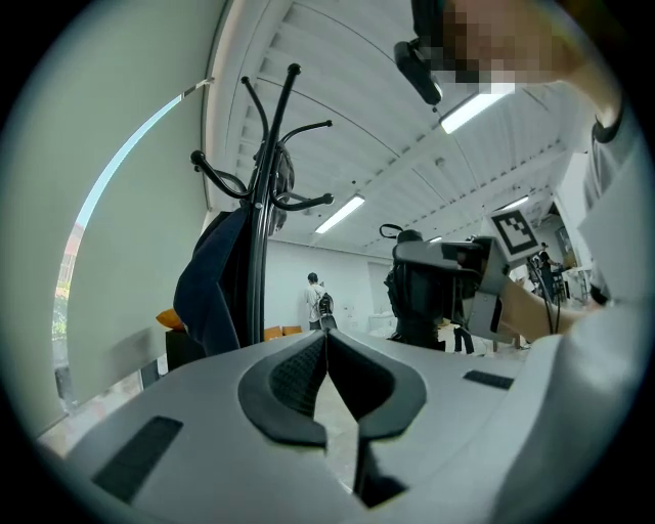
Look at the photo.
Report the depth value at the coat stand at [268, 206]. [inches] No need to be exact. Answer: 10 inches
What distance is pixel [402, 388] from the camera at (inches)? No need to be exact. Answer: 2 inches
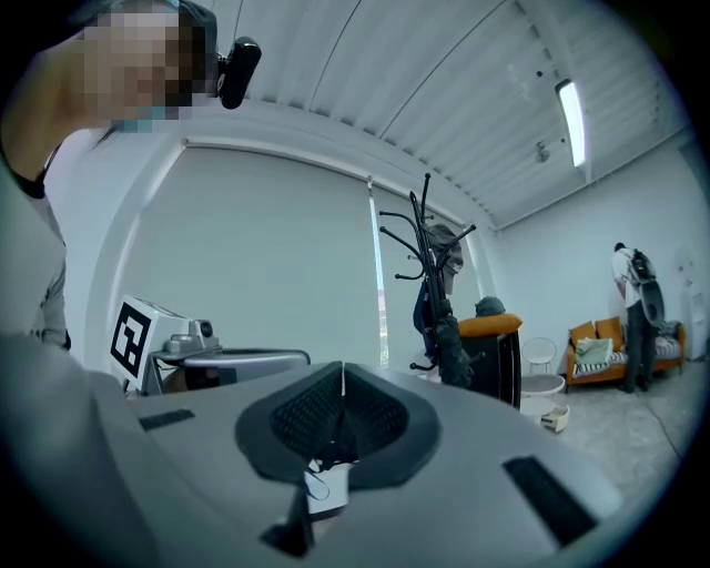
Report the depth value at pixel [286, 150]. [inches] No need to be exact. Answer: 45 inches
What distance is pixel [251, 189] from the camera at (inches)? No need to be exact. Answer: 41 inches
